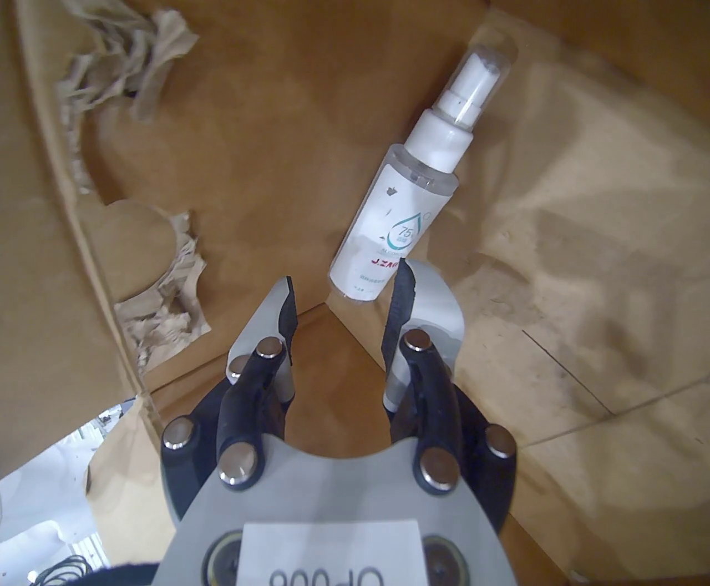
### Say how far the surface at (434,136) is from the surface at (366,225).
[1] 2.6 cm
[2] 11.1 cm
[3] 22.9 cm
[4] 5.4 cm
4

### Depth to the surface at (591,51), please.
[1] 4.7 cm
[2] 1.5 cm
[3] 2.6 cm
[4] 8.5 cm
4

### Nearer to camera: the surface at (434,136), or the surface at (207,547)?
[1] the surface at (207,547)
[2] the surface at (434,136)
1

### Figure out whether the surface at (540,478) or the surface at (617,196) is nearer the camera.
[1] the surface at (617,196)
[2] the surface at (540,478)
1

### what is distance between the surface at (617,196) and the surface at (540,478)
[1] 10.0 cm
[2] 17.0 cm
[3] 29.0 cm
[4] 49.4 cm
2

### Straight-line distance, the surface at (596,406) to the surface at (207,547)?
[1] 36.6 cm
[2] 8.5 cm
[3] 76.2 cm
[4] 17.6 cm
4

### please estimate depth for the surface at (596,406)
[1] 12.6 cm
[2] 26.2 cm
1

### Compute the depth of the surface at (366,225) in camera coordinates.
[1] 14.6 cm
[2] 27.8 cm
1

